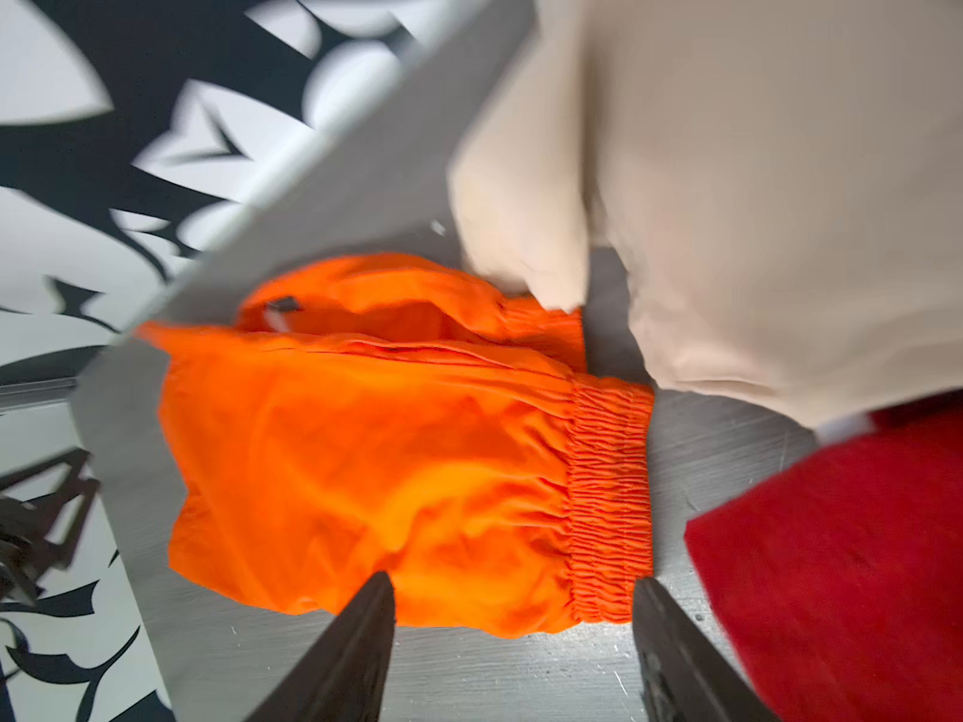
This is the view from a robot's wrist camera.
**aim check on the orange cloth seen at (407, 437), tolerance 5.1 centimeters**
no

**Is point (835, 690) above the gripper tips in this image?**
no

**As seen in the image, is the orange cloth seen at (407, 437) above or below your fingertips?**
above

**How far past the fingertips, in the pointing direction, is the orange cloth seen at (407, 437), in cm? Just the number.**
19.0

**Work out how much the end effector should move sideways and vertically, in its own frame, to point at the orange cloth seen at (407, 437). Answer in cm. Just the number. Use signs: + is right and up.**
-7.8, -9.7

